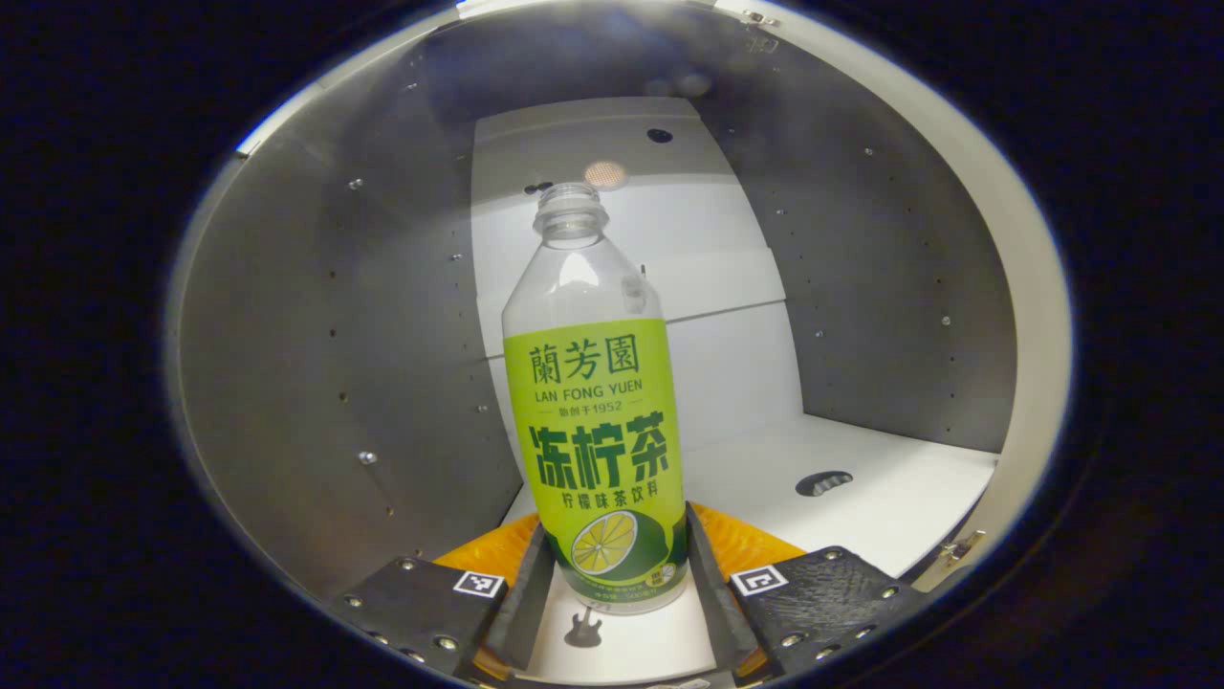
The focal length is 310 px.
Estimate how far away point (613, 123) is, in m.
0.353
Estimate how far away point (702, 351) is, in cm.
34.8
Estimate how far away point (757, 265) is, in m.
0.353
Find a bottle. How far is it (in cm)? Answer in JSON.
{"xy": [595, 402], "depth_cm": 8.9}
